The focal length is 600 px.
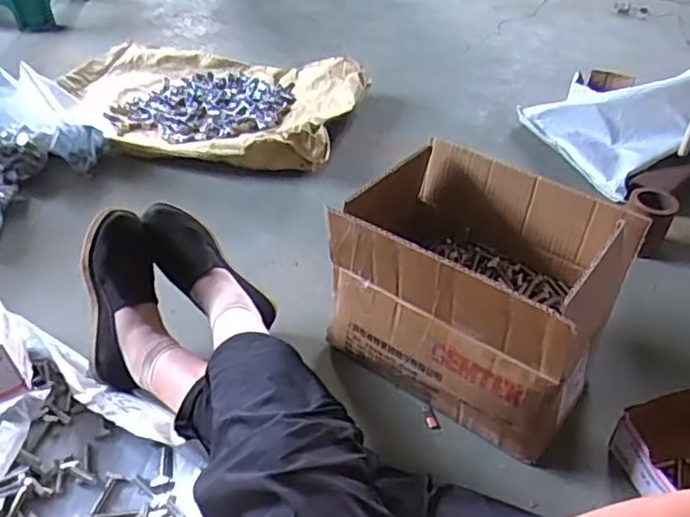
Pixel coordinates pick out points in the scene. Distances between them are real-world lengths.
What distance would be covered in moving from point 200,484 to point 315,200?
0.807 metres

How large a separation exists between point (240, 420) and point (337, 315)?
343mm

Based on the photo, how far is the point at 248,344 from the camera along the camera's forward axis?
2.347 feet

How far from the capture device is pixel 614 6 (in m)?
2.251

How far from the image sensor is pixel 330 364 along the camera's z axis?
900 millimetres

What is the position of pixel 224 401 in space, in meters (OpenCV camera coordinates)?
(-0.122, 0.146, 0.620)

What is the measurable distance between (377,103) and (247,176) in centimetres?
43.5

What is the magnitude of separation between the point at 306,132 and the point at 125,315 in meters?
0.606

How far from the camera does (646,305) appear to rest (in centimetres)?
100.2

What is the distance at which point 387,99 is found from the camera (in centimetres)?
155.4

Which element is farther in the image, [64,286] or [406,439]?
[64,286]

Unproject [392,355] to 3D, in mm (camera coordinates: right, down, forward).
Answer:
(66, 135, 830)

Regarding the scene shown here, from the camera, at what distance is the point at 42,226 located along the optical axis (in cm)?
114.0

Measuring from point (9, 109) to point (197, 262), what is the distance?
65.6cm

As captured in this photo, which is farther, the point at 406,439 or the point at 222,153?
the point at 222,153

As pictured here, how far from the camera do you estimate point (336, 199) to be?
1.267 metres

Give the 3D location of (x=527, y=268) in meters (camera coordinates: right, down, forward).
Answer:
(0.276, 0.015, 0.894)

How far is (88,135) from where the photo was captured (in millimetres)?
1300

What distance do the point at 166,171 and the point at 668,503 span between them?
3.841 ft

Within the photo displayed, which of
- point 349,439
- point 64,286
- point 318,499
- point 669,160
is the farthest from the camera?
point 669,160

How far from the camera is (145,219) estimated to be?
2.930 ft

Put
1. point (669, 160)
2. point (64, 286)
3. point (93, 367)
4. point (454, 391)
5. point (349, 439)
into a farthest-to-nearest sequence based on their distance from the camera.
point (669, 160) → point (64, 286) → point (93, 367) → point (454, 391) → point (349, 439)

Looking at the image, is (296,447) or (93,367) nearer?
(296,447)
